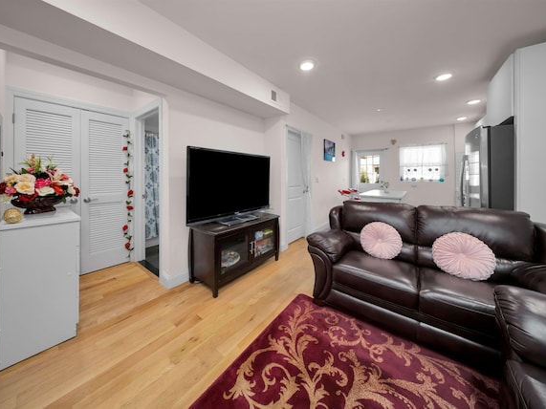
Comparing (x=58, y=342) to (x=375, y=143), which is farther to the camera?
(x=375, y=143)

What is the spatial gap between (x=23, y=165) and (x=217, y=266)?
2.28m

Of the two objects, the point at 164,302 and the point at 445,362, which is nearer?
the point at 445,362

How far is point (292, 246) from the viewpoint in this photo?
397cm

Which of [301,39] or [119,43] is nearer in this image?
[119,43]

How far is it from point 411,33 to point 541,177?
1845 mm

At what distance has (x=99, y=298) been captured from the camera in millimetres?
2133

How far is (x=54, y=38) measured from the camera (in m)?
1.51

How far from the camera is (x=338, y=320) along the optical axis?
1894 millimetres

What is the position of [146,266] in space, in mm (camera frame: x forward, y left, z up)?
(2933, 1764, -858)

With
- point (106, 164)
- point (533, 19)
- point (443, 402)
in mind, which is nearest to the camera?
point (443, 402)

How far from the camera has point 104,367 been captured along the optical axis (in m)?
1.38

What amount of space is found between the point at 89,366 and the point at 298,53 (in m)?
3.21

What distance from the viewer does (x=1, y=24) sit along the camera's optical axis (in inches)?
53.4

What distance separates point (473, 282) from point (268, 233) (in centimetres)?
208

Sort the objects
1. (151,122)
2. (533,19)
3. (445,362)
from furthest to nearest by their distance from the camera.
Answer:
(151,122) > (533,19) > (445,362)

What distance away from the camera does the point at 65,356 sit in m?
1.45

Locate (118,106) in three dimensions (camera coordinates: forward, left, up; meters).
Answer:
(2.81, 2.08, 1.31)

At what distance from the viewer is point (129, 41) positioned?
1557 mm

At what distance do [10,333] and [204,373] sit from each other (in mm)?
1302

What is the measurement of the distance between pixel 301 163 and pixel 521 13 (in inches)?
117

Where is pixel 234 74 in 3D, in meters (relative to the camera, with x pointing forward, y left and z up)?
(2.40, 0.44, 1.46)

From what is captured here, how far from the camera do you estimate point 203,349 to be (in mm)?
1563
